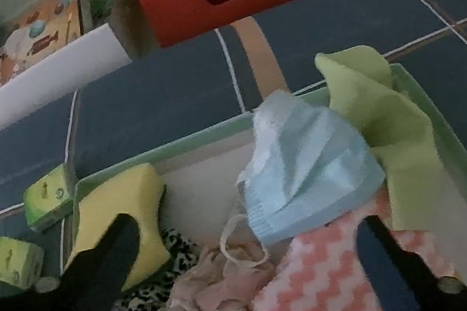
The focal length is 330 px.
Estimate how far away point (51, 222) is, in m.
0.28
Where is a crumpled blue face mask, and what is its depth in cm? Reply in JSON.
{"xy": [308, 163], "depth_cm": 16.6}
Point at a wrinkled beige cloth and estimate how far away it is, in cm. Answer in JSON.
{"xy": [223, 307], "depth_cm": 17.3}
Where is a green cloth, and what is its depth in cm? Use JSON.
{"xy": [388, 115], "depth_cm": 20.1}
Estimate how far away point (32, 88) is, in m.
0.41
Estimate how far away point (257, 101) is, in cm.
30.4
